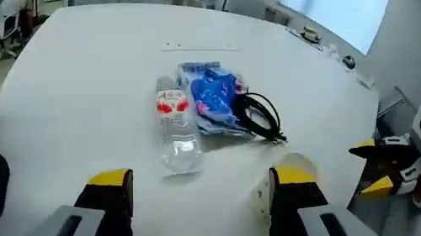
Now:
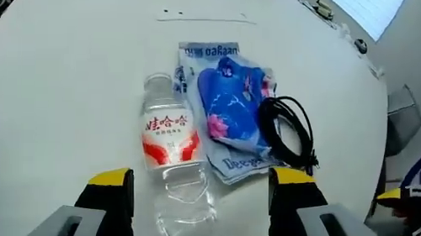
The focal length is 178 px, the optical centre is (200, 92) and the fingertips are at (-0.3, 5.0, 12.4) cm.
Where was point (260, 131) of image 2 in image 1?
[232, 111]
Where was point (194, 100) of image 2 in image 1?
[188, 96]
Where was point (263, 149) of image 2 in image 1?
[233, 118]
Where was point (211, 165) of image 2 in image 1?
[199, 127]
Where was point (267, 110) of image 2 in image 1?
[238, 100]
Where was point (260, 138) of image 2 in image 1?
[232, 115]
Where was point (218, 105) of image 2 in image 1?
[204, 98]
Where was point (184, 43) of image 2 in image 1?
[182, 63]
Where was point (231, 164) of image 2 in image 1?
[211, 127]
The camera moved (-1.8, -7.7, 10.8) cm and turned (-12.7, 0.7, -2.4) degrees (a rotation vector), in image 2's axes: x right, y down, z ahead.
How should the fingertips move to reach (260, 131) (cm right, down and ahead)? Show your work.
Match in image 1: (232, 111)
Lens distortion: small
Corrected for the turn = (232, 111) rotated by (12.7, -0.7, 2.4) degrees = (230, 73)
Parallax in y = 73 − 131 = -58 px
Pixels from centre = 73 − 92 = -19 px
Depth = (focal length × move down − pixels from centre × move ahead) / parallax = (178 × (-7.7) − (-19) × 10.8) / (-58) = (-1370.6 − (-205.2)) / (-58) = -1165.4 / (-58) = 20.1 cm
Right of the camera ≈ 7.1 cm
Down from the camera ≈ 4.7 cm
From the fingertips = (right, down, depth) − fingertips = (7.1, 4.7, 20.1) − (-0.3, 5.0, 12.4) = (7.4, -0.3, 7.7) cm
Would the fingertips close on that exact spot? no
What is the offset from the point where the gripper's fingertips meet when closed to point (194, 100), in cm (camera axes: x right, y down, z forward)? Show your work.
Match in image 1: (188, 96)
Lens distortion: small
Corrected for the turn = (188, 96) rotated by (12.7, -0.7, 2.4) degrees = (186, 55)
Parallax in y = 55 − 100 = -45 px
Pixels from centre = 55 − 92 = -37 px
Depth = (focal length × move down − pixels from centre × move ahead) / parallax = (178 × (-7.7) − (-37) × 10.8) / (-45) = (-1370.6 − (-399.6)) / (-45) = -971 / (-45) = 21.6 cm
Right of the camera = (x − centre x) × depth / focal length = (194 − 200) × 21.6 / 178 = -0.7 cm
Down from the camera = (y − centre y) × depth / focal length = (100 − 92) × 21.6 / 178 = 1.0 cm
From the fingertips = (right, down, depth) − fingertips = (-0.7, 1.0, 21.6) − (-0.3, 5.0, 12.4) = (-0.4, -4.0, 9.2) cm
Would the fingertips close on that exact spot? no
